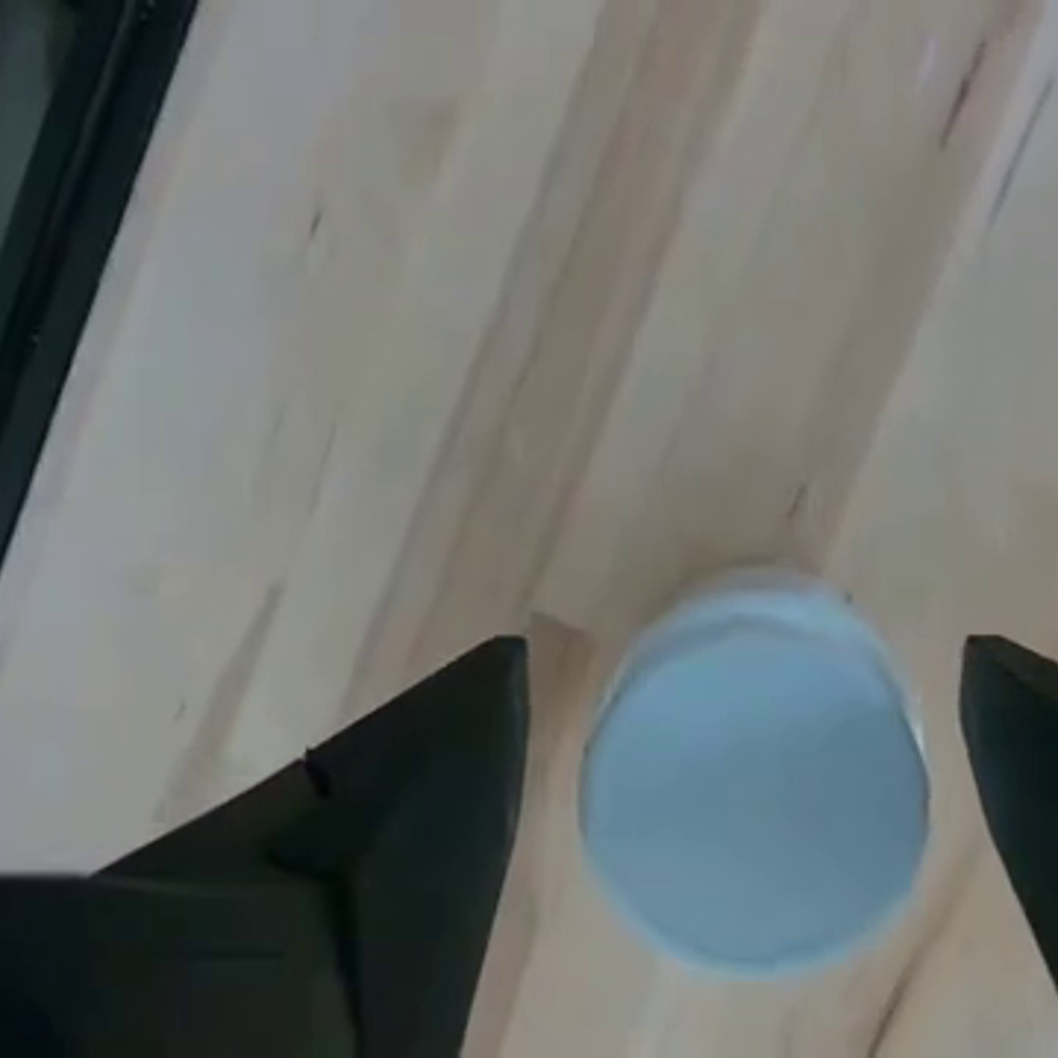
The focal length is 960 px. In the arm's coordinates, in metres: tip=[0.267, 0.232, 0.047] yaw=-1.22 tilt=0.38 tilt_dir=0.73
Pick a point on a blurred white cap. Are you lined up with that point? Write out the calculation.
Blurred white cap: at (753, 806)
Where the gripper would land: (766, 689)
Error right in the picture ≈ -0.001 m
Error up in the picture ≈ -0.010 m
Picture right, in the arm's axes = (cos(yaw), sin(yaw)) = (cos(-1.22), sin(-1.22)) = (0.344, -0.939)
Picture up, in the arm's axes = (-sin(yaw), cos(yaw)) = (0.939, 0.344)
Move = error right × picture right + error up × picture up = -0.001 × (0.344, -0.939) + (-0.010) × (0.939, 0.344) = (-0.010, -0.003) m
Goal = tip + move = (0.267, 0.232) + (-0.010, -0.003) = (0.257, 0.229) m
Length of the move = √((-0.010)² + (-0.003)²) = 0.010 m
Lined up (within 0.02 m)? 0.010 < 0.02, so yes
